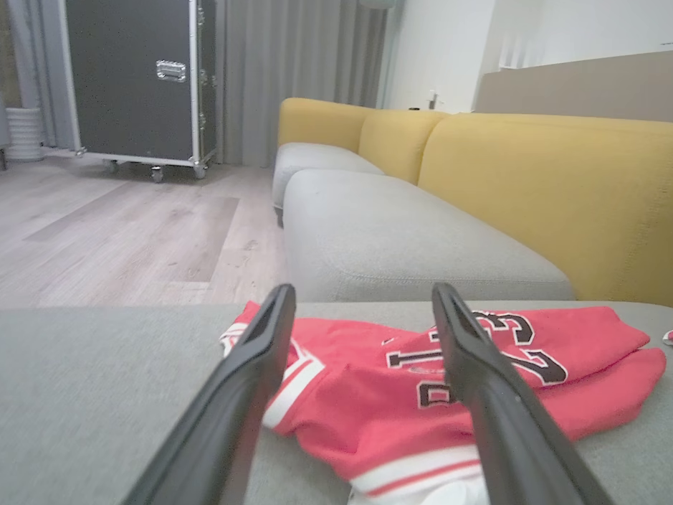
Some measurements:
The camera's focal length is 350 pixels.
So how far away from us is the spot at pixel (618, 286) in this picture in cm? Digits only.
67.6
So how far away from us is the spot at pixel (293, 414) in this picture in cm? Digits only.
20.5
So how far away from us is the spot at pixel (506, 219) in this picture in cm? Digits only.
100.2
So how far away from us is the spot at pixel (189, 196) in this picture in cm? Digits only.
216.1
So how far away from us is the spot at pixel (587, 148) in this picture in cm? Digits only.
76.6
So how far away from us is the spot at pixel (553, 146) in this picture in cm? Digits only.
86.4
Distance from the spot at pixel (662, 407) to the spot at pixel (506, 219) in cm? Digits only.
79.2
Can you measure the spot at pixel (293, 414) to the spot at pixel (587, 148) in cm? Digits only.
89.0
